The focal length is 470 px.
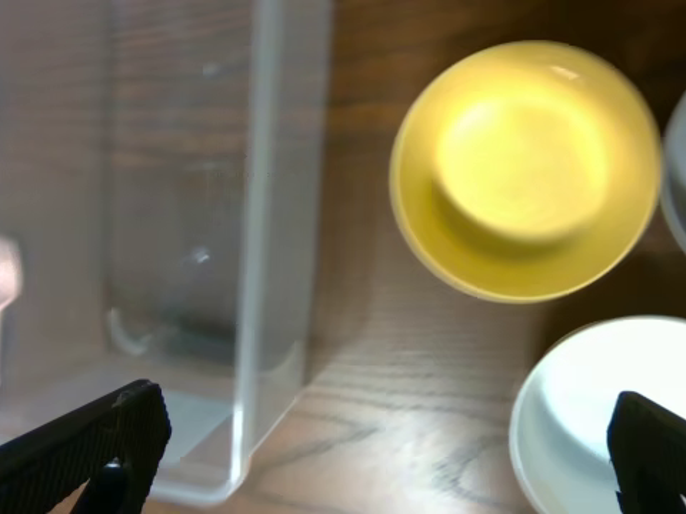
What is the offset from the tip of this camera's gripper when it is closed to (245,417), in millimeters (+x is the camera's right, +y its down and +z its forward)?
(-48, 33, 103)

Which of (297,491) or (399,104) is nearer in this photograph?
(399,104)

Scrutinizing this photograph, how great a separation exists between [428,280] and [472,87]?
11.0 cm

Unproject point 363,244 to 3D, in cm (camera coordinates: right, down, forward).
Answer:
(1.3, -0.7, 28.3)

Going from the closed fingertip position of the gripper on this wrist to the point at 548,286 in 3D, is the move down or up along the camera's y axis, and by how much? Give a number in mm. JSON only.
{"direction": "up", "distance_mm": 20}

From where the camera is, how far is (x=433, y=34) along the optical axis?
258 millimetres

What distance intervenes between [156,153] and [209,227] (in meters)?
0.063

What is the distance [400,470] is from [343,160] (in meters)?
0.196

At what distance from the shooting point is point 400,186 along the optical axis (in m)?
0.234

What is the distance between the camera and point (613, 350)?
0.238m

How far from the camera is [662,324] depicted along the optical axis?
0.206 metres

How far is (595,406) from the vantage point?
247 mm

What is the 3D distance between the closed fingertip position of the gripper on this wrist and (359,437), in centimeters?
21.7

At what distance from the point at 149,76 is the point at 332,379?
234mm

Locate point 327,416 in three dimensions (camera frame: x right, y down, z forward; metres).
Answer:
(-0.009, 0.103, 0.302)

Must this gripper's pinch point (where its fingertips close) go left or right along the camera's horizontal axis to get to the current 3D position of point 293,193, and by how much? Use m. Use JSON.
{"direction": "left", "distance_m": 0.038}

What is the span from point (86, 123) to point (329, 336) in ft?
0.750

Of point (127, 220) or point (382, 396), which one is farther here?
point (127, 220)

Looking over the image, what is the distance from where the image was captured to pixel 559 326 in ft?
0.824

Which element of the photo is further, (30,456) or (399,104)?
(399,104)

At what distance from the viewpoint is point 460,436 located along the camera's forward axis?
0.902 ft

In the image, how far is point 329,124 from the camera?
0.928 feet

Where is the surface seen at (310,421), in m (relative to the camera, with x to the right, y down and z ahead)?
(-0.020, 0.108, 0.306)

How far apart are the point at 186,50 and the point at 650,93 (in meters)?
0.277

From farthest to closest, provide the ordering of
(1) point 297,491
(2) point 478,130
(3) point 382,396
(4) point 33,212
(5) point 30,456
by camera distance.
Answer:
(4) point 33,212
(1) point 297,491
(3) point 382,396
(2) point 478,130
(5) point 30,456

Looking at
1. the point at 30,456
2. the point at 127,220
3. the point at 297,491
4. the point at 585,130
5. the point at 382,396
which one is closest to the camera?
the point at 30,456

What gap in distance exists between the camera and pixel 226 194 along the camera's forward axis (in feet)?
1.016
